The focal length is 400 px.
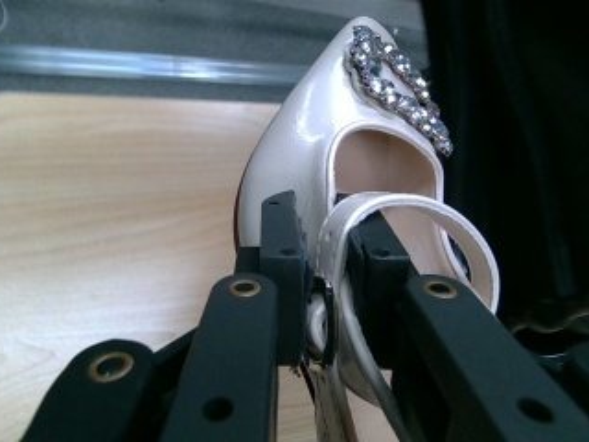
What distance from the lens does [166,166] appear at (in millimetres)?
309

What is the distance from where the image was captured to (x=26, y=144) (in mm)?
278

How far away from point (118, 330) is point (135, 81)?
102.8cm

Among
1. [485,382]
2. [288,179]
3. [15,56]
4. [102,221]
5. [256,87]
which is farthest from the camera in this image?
[256,87]

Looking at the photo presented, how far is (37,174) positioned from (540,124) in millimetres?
307

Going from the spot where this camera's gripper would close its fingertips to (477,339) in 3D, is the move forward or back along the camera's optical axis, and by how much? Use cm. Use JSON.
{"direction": "back", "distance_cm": 5.0}

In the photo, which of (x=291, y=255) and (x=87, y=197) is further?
(x=87, y=197)

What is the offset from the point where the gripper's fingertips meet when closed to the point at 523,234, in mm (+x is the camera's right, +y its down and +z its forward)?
(106, 5, 87)

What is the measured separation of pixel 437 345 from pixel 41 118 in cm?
32.5

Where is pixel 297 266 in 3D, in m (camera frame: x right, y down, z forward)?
(0.000, 0.009, 0.083)

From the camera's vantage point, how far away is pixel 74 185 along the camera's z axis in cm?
27.8

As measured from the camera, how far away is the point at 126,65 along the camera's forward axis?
111.6cm

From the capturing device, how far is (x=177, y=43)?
3.994ft

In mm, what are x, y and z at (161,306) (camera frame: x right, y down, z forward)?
(-90, 57, 264)

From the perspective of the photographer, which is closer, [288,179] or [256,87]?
[288,179]

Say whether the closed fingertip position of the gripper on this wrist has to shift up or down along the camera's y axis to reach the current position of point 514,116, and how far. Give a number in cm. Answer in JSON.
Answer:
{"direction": "up", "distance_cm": 5.3}

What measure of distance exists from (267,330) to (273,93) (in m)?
1.275

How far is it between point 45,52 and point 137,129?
989 mm

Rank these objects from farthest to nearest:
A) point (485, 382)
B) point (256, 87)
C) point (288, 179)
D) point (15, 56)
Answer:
point (256, 87) > point (15, 56) > point (288, 179) > point (485, 382)

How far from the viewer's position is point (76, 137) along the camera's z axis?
0.294 meters

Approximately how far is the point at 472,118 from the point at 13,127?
30.5 cm

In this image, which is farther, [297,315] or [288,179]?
[288,179]

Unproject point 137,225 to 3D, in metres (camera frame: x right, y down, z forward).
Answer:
(-0.113, 0.003, 0.281)

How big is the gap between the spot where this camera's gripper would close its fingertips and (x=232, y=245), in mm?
196

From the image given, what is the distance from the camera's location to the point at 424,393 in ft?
0.234

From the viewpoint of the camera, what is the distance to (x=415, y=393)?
0.072 m

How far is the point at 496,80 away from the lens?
0.202m
